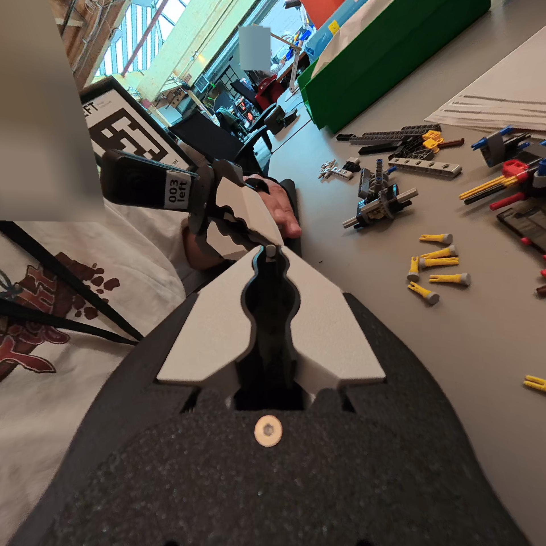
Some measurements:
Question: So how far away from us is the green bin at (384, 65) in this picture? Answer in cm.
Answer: 38.2 centimetres

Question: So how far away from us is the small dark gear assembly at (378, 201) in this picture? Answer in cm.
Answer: 21.2 centimetres

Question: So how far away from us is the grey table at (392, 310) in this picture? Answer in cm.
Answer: 16.9 centimetres

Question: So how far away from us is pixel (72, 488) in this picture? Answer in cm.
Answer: 4.5 centimetres

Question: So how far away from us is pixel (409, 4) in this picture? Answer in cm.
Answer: 33.2 centimetres

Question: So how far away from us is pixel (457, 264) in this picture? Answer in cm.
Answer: 15.8 centimetres

